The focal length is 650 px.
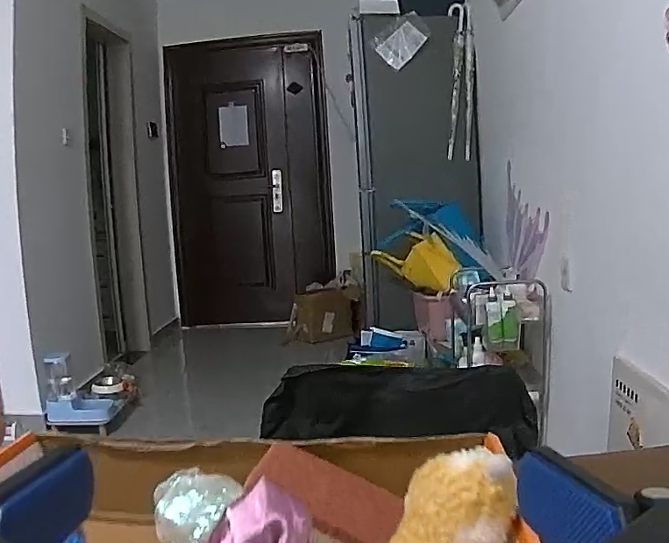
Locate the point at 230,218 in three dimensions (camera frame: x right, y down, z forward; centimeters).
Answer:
(-77.5, -39.7, 482.6)

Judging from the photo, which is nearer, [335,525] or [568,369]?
[335,525]

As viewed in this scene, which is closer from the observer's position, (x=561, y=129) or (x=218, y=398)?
(x=561, y=129)

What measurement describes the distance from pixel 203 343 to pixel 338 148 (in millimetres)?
1715

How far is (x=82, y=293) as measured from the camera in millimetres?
3254

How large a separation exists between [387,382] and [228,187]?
3797mm

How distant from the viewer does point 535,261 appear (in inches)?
81.76

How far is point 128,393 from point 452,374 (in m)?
2.235

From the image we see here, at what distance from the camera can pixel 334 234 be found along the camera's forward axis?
4.824 m

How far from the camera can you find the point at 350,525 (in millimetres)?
353

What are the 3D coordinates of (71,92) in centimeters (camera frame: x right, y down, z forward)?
(-136.3, -94.9, 313.4)

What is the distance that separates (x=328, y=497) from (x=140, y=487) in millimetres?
150

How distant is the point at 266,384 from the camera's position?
3.429 metres

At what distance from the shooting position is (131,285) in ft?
12.995

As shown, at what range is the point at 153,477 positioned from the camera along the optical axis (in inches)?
17.04

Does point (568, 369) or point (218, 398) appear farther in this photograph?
point (218, 398)

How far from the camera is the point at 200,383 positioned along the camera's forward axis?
11.540ft

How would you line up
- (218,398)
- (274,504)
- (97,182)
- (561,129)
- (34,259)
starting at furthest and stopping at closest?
(97,182), (218,398), (34,259), (561,129), (274,504)

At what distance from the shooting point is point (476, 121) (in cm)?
292.9

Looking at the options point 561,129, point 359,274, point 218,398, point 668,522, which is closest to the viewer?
point 668,522

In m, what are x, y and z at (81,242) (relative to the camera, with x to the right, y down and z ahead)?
(-1.328, -0.162, 3.256)

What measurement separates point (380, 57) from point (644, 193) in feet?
6.325

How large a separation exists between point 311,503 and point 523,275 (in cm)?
200.1
